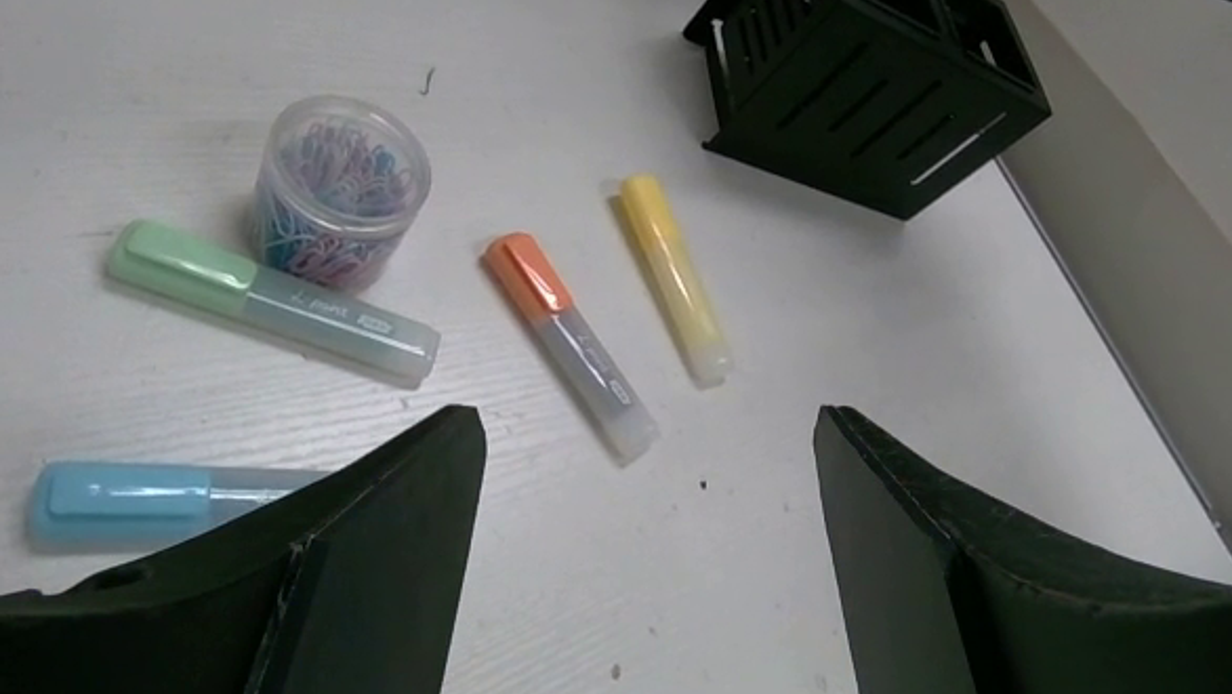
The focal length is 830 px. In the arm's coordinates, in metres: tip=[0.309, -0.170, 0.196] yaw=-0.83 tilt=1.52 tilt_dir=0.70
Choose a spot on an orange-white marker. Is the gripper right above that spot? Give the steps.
Orange-white marker: pixel (570, 345)
Going straight down, the gripper lands at: (367, 651)
Offset right in the image ≈ 0.060 m
Offset up in the image ≈ 0.140 m
Image right, in the arm's axes = (cos(yaw), sin(yaw)) = (cos(-0.83), sin(-0.83)) = (0.675, -0.738)
Image up, in the arm's axes = (-sin(yaw), cos(yaw)) = (0.738, 0.675)
Move = offset right · image right + offset up · image up = 0.060 · (0.675, -0.738) + 0.140 · (0.738, 0.675) = (0.144, 0.050) m
Target = tip + move = (0.309, -0.170) + (0.144, 0.050) = (0.453, -0.120) m
Length of the move = √(0.144² + 0.050²) = 0.152 m
Lined up (within 0.02 m)? 0.152 ≥ 0.02, so no
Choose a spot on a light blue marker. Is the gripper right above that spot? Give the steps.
Light blue marker: pixel (158, 499)
Going straight down, the gripper lands at: (367, 651)
Offset right in the image ≈ -0.076 m
Offset up in the image ≈ 0.031 m
Image right, in the arm's axes = (cos(yaw), sin(yaw)) = (cos(-0.83), sin(-0.83)) = (0.675, -0.738)
Image up, in the arm's axes = (-sin(yaw), cos(yaw)) = (0.738, 0.675)
Move = offset right · image right + offset up · image up = -0.076 · (0.675, -0.738) + 0.031 · (0.738, 0.675) = (-0.028, 0.077) m
Target = tip + move = (0.309, -0.170) + (-0.028, 0.077) = (0.281, -0.093) m
Length of the move = √((-0.028)² + 0.077²) = 0.082 m
Lined up (within 0.02 m)? 0.082 ≥ 0.02, so no
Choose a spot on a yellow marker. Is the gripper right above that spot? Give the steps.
Yellow marker: pixel (671, 278)
Going straight down, the gripper lands at: (367, 651)
Offset right in the image ≈ 0.114 m
Offset up in the image ≈ 0.200 m
Image right, in the arm's axes = (cos(yaw), sin(yaw)) = (cos(-0.83), sin(-0.83)) = (0.675, -0.738)
Image up, in the arm's axes = (-sin(yaw), cos(yaw)) = (0.738, 0.675)
Move = offset right · image right + offset up · image up = 0.114 · (0.675, -0.738) + 0.200 · (0.738, 0.675) = (0.225, 0.051) m
Target = tip + move = (0.309, -0.170) + (0.225, 0.051) = (0.534, -0.119) m
Length of the move = √(0.225² + 0.051²) = 0.231 m
Lined up (within 0.02 m)? 0.231 ≥ 0.02, so no
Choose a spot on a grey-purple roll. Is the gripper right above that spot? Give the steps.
Grey-purple roll: pixel (341, 194)
Going straight down, the gripper lands at: (367, 651)
Offset right in the image ≈ -0.053 m
Offset up in the image ≈ 0.148 m
Image right, in the arm's axes = (cos(yaw), sin(yaw)) = (cos(-0.83), sin(-0.83)) = (0.675, -0.738)
Image up, in the arm's axes = (-sin(yaw), cos(yaw)) = (0.738, 0.675)
Move = offset right · image right + offset up · image up = -0.053 · (0.675, -0.738) + 0.148 · (0.738, 0.675) = (0.073, 0.139) m
Target = tip + move = (0.309, -0.170) + (0.073, 0.139) = (0.382, -0.031) m
Length of the move = √(0.073² + 0.139²) = 0.157 m
Lined up (within 0.02 m)? 0.157 ≥ 0.02, so no
